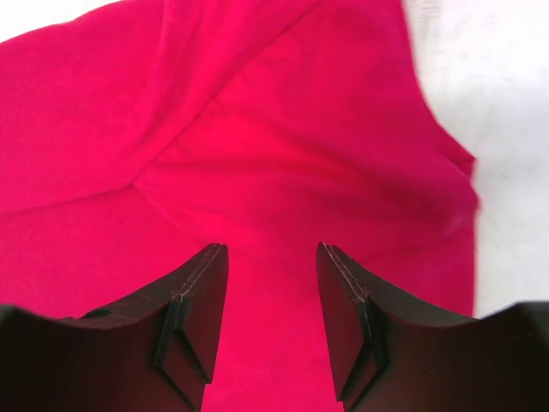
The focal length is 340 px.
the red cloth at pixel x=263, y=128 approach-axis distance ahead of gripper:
9 cm.
